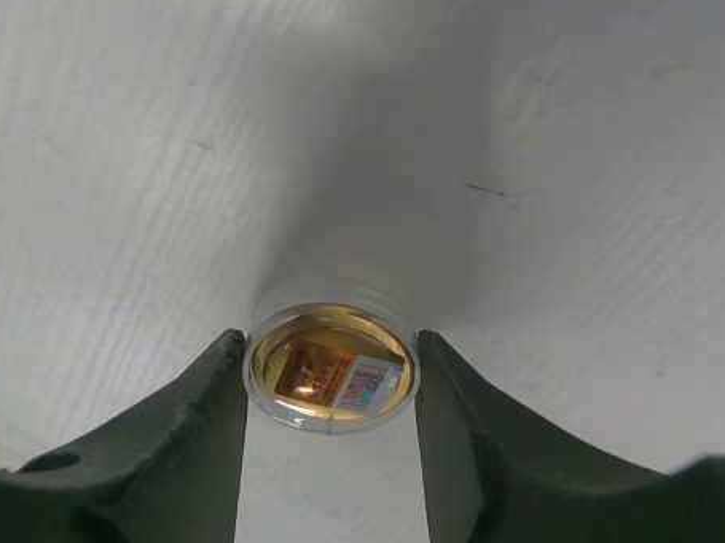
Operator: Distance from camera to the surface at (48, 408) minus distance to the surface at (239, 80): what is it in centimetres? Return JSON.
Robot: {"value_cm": 4.8}
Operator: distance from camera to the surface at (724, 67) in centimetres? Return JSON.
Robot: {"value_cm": 12.4}
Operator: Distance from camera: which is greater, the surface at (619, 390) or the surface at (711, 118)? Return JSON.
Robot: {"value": "surface at (619, 390)"}
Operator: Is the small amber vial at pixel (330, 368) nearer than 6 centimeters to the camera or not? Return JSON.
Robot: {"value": false}
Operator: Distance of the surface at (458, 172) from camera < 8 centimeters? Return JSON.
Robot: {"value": false}
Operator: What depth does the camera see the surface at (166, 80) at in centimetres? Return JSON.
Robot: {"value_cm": 13.1}
